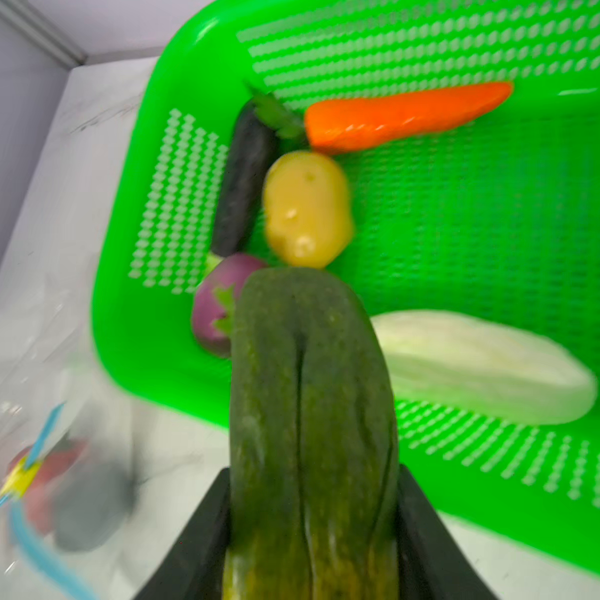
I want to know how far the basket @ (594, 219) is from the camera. Around 20.0 cm.
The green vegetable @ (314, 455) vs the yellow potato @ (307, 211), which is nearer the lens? The green vegetable is nearer the lens.
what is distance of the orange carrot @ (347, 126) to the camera 25.3 cm.
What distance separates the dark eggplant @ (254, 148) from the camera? Somewhere near 28.0 cm.
